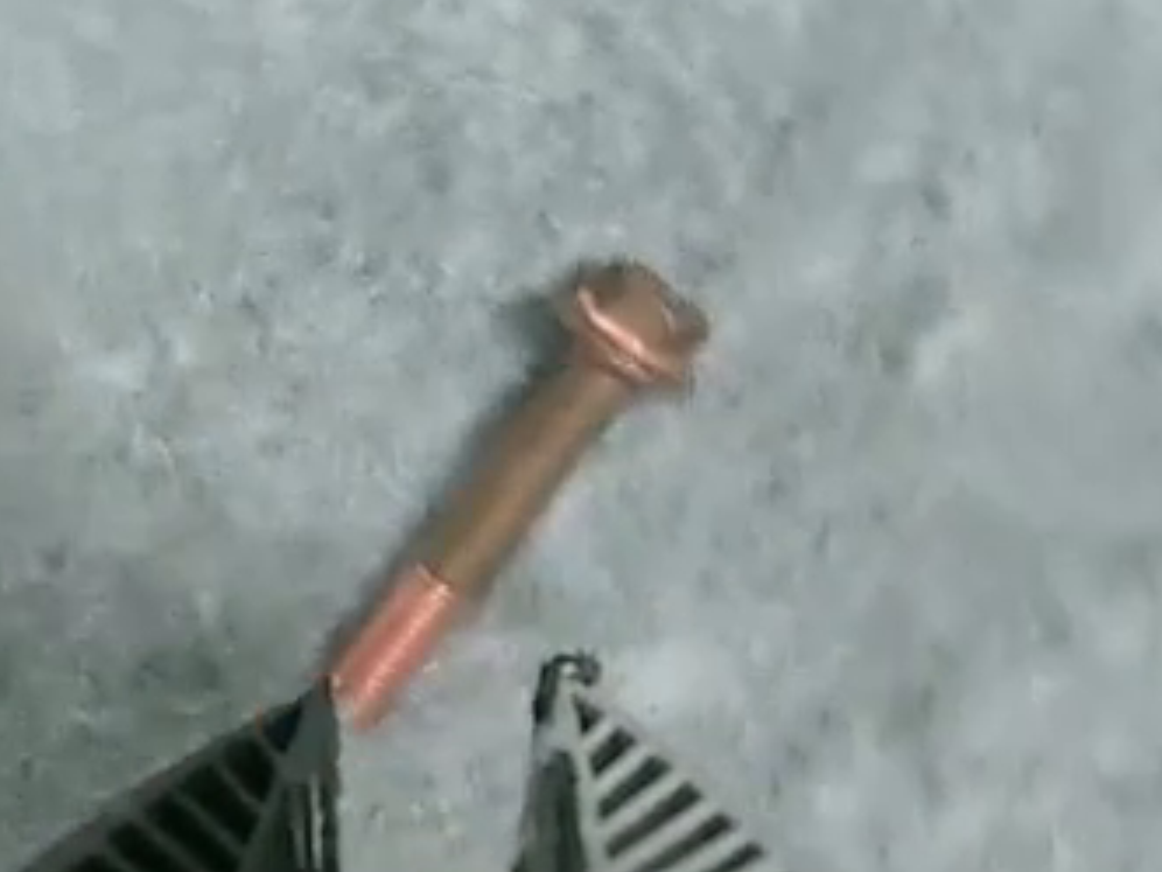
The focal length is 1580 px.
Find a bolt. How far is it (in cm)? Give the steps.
Location: (516, 481)
Opposite edges: (322, 662), (671, 283)
Span in pixels = √((671 - 322)² + (662 - 283)²) = 515 px
Real span ≈ 7.0 cm
Depth = focal length · real span / span in pixels = 1580 · 7.0 / 515 = 21.5 cm
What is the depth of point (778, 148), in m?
0.19
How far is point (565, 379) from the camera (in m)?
0.20
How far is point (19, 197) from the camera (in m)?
0.23
